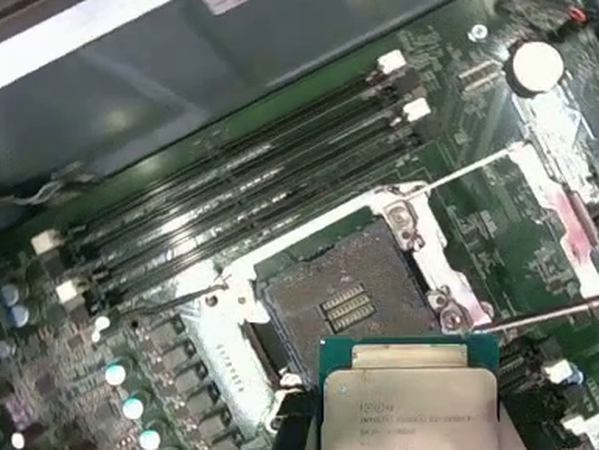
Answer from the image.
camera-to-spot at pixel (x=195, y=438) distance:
10.3 inches
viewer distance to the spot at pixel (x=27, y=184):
9.0 inches
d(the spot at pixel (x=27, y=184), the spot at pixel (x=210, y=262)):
2.9 inches
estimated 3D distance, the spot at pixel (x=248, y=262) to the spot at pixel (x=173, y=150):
2.2 inches
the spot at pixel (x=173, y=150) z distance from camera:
10.1 inches
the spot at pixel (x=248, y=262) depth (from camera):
10.0 inches
